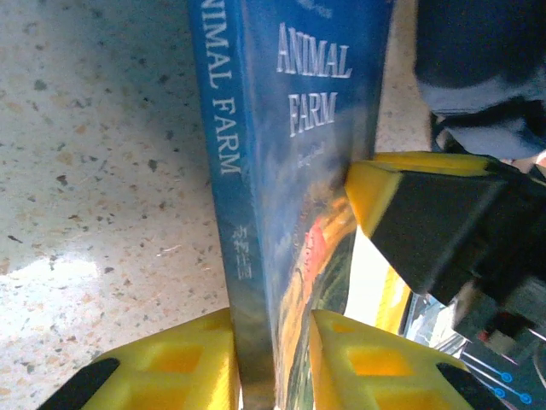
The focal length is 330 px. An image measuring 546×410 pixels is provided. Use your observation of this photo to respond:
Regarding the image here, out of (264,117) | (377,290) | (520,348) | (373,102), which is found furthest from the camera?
(377,290)

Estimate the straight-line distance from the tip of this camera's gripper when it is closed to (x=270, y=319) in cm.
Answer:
2.3

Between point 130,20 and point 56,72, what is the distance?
2.6 centimetres

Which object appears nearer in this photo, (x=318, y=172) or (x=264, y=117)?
(x=264, y=117)

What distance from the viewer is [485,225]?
132mm

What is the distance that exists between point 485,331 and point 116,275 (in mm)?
147

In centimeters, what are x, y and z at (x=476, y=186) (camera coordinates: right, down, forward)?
(7.8, -0.7, 12.6)

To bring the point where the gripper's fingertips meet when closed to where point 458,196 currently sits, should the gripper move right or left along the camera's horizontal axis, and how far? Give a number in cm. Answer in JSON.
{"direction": "right", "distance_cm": 7.2}

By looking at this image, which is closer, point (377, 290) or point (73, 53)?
point (73, 53)

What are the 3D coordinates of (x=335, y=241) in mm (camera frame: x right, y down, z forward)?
(34, 20, 179)

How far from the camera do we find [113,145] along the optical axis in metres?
0.104

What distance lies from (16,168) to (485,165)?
18.7cm

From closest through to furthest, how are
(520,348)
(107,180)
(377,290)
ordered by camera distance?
(107,180)
(520,348)
(377,290)

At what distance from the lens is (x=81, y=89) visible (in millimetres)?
93

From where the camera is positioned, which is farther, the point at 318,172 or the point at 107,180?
the point at 318,172

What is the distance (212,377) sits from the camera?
0.059 m

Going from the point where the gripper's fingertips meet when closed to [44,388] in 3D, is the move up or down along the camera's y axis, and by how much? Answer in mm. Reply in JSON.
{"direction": "down", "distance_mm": 29}

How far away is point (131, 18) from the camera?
0.096 meters

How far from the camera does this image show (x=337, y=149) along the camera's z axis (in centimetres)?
15.4

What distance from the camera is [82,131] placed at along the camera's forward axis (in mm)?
97

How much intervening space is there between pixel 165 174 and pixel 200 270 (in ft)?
0.155

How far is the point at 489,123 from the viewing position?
0.188 m

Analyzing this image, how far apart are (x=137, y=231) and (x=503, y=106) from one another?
195 mm

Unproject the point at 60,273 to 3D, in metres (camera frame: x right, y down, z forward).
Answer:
(-0.068, 0.022, 0.105)

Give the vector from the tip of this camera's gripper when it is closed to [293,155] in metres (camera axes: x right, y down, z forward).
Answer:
(0.005, -0.050, 0.014)

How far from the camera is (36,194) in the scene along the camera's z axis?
0.094 meters

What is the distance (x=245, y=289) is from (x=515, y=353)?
0.402ft
